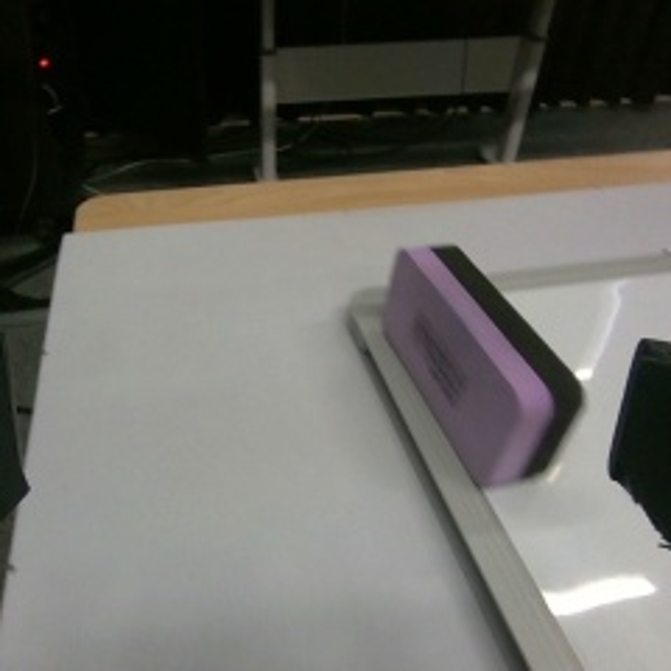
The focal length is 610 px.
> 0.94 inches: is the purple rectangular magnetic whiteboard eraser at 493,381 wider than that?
yep
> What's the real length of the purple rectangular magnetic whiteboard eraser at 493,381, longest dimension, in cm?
about 11.0 centimetres
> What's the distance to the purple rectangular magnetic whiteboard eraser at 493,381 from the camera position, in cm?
about 22.4 centimetres
